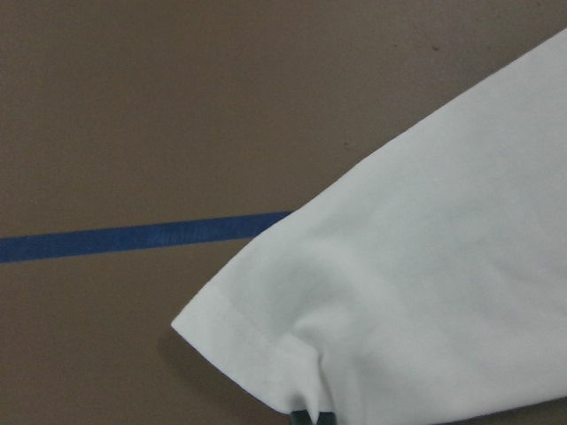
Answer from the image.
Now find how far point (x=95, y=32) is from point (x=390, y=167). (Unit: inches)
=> 5.8 inches
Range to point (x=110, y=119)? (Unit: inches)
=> 7.1 inches
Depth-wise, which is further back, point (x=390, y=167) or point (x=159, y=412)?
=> point (x=390, y=167)
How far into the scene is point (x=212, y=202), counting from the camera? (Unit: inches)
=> 7.0 inches
